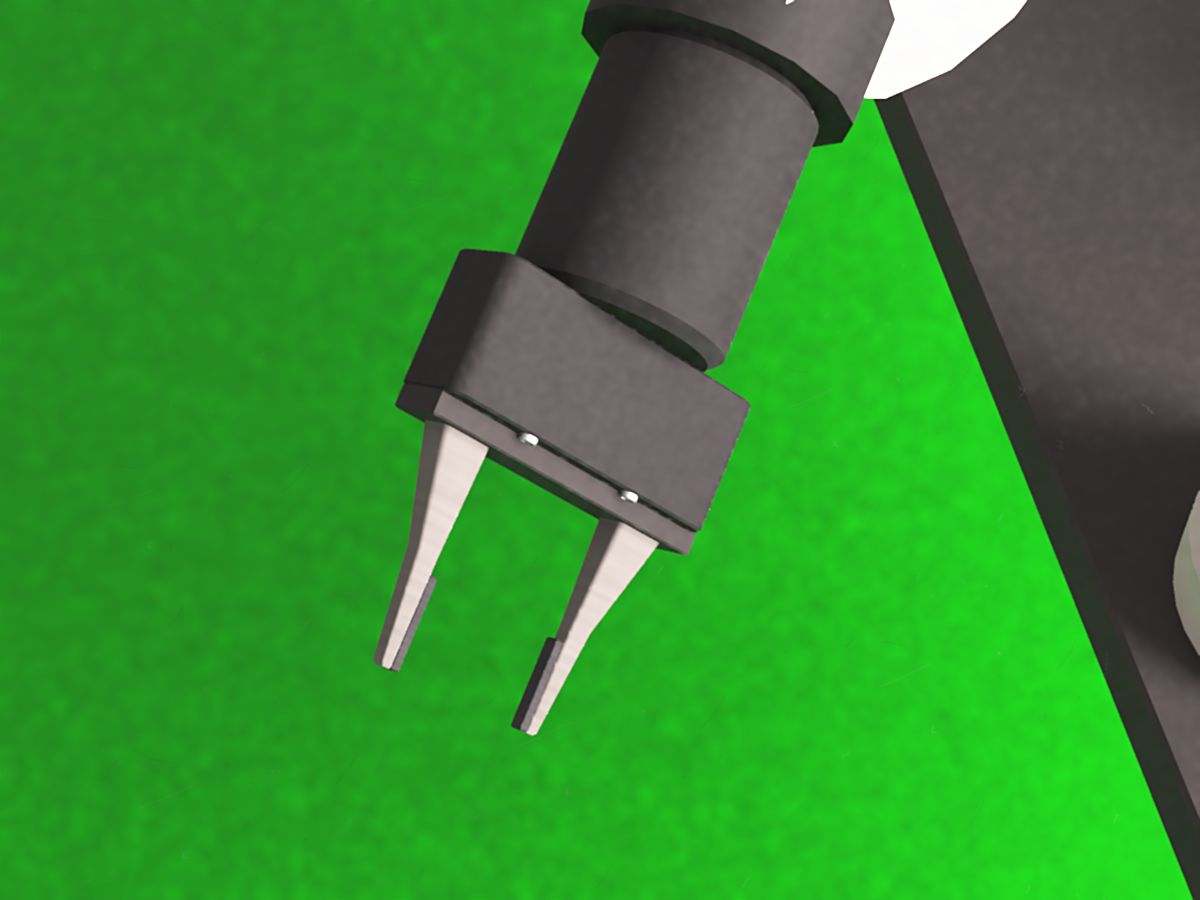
Of the spot at pixel 20,129 and the spot at pixel 1061,613, the more remote from the camera is the spot at pixel 20,129.
Comparing the spot at pixel 372,137 and the spot at pixel 1066,627, the more distant object is the spot at pixel 372,137.
From the lens, the spot at pixel 355,445 is about two hundred eleven centimetres away.
